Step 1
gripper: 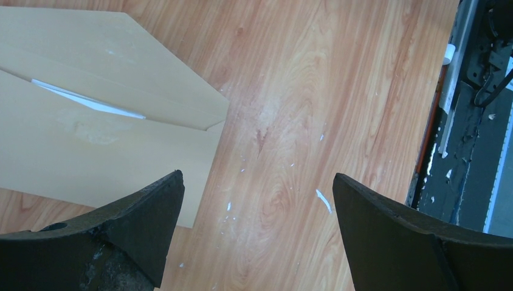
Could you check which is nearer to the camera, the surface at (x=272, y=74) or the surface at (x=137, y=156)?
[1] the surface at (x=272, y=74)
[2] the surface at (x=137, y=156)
2
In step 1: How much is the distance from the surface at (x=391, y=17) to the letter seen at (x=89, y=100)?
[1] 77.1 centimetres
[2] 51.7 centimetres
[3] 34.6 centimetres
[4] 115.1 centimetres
3
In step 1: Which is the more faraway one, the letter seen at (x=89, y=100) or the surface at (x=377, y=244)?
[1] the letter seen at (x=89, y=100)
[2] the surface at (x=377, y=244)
1
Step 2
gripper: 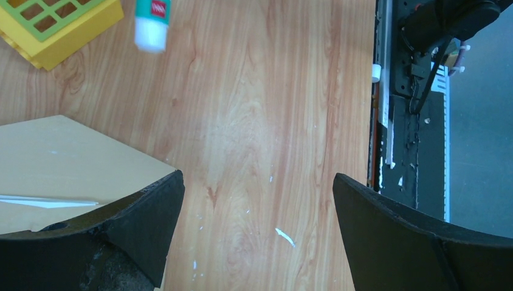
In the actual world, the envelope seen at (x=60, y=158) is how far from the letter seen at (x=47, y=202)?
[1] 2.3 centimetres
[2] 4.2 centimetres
2
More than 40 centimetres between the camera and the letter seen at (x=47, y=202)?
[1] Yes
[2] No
2
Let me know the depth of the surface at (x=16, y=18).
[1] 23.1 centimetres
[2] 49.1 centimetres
1
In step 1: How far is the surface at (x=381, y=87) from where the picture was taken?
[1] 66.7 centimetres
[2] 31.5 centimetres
2
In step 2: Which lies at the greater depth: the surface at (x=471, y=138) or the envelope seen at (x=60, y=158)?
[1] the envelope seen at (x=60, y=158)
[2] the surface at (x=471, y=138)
2
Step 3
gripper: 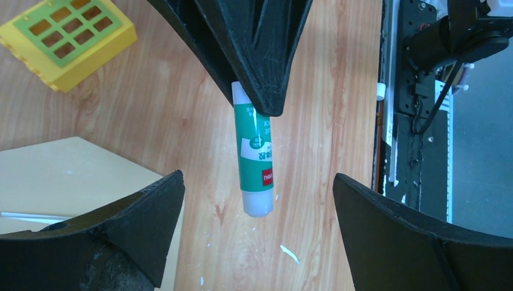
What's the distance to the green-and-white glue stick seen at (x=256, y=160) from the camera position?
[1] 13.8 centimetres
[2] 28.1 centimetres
1
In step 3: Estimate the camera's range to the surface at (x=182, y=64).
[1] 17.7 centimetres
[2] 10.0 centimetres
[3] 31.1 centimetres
3
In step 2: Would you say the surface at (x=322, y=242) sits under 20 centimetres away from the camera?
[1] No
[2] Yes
1
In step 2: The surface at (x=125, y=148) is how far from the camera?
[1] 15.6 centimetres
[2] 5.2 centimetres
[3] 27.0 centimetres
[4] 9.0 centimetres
3
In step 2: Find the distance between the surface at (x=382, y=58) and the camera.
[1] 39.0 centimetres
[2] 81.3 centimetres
1
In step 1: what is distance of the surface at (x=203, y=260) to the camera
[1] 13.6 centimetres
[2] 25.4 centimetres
2
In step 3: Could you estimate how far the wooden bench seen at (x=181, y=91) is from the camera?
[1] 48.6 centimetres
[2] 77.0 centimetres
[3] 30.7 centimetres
3
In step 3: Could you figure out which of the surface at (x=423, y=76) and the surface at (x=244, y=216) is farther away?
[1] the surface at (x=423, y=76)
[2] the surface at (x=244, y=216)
1
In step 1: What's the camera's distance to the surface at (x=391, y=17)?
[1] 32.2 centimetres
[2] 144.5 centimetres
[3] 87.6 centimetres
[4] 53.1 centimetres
1
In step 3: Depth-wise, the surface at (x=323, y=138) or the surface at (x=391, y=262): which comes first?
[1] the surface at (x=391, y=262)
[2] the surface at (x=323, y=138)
1
